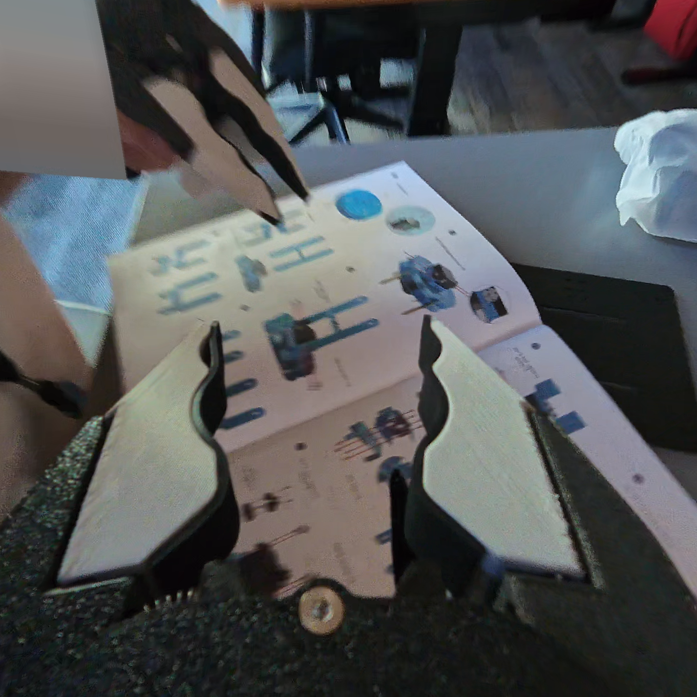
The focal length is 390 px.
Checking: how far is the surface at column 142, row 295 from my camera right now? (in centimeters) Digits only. 30.5
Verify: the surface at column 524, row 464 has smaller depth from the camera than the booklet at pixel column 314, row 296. yes
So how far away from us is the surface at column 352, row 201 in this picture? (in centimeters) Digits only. 35.5
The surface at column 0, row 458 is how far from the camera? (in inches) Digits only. 9.2
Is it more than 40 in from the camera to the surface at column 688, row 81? yes
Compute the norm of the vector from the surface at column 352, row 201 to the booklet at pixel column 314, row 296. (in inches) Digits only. 4.4
